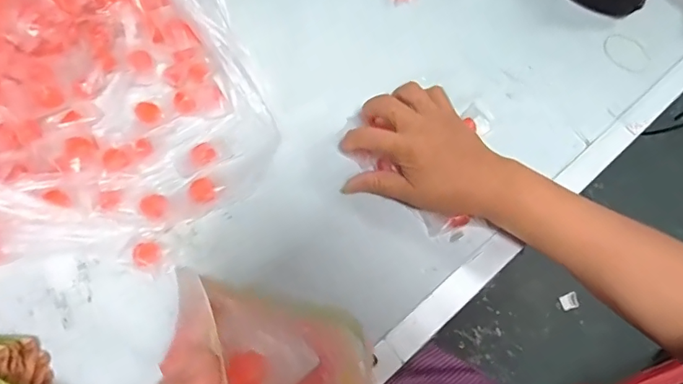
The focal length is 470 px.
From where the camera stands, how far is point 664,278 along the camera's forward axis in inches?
13.55

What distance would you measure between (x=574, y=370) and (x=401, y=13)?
34.00 inches

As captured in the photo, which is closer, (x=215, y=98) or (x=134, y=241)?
(x=134, y=241)

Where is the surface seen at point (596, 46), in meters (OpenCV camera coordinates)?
(0.285, -0.163, 0.528)

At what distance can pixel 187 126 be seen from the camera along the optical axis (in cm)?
44.4

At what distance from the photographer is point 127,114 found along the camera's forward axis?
440mm

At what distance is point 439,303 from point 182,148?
0.262 m

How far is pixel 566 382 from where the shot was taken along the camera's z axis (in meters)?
1.024

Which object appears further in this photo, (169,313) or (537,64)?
(537,64)

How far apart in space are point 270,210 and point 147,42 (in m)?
0.214

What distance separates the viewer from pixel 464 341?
1012 mm

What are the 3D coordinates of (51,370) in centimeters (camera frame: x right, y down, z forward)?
(-21.5, 13.2, 34.7)

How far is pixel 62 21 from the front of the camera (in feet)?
1.459

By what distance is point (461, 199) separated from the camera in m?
0.396

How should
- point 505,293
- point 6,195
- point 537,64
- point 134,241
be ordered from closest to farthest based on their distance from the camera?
point 6,195
point 134,241
point 537,64
point 505,293

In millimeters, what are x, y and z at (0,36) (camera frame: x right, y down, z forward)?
(-306, -140, 412)

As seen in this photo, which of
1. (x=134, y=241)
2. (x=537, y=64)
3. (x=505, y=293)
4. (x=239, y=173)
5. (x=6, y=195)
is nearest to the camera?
(x=6, y=195)

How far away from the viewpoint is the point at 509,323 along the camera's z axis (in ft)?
3.436

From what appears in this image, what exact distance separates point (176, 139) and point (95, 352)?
0.191m

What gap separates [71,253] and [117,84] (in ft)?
0.553

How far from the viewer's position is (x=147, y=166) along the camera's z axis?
41.9 cm

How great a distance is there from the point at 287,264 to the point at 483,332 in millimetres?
747

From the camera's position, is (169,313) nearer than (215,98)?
Yes
